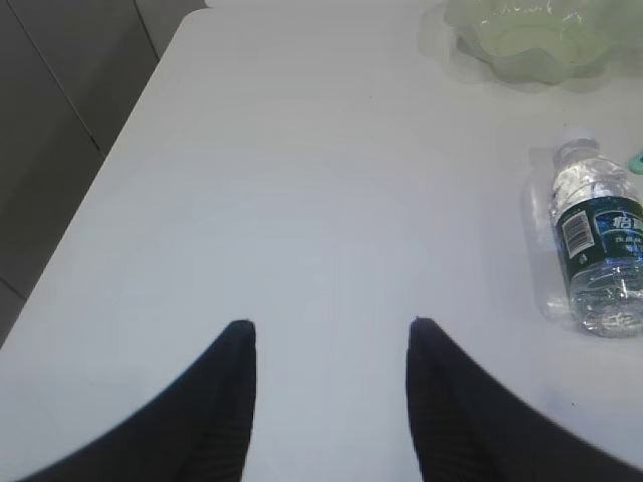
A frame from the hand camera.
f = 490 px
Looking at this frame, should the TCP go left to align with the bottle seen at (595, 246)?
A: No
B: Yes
A
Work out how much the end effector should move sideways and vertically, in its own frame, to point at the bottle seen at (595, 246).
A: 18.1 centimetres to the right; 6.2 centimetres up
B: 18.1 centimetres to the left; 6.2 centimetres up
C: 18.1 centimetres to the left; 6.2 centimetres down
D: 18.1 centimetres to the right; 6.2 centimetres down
D
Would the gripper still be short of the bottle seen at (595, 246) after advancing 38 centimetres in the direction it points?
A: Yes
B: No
B
